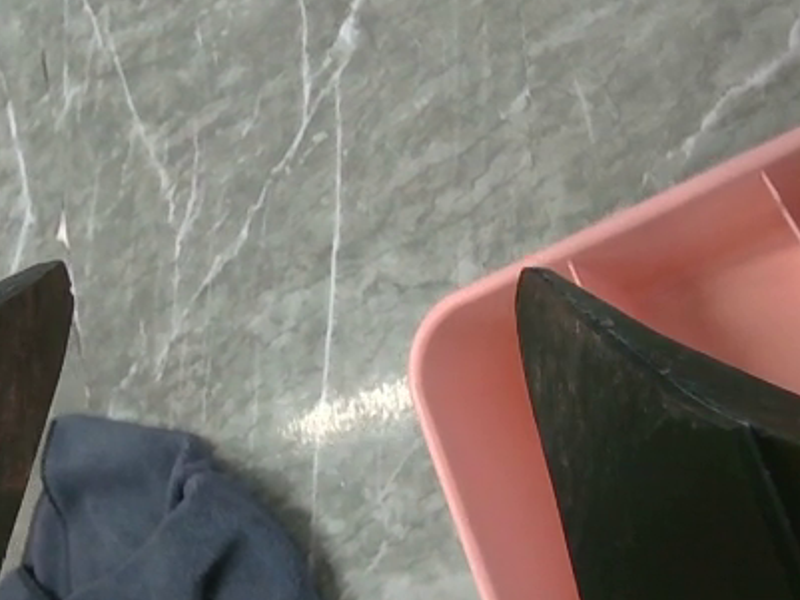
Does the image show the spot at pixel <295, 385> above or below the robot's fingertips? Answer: Below.
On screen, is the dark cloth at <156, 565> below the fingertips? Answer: Yes.
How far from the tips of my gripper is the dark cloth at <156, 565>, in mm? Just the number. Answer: 276
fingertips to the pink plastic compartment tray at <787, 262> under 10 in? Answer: Yes.
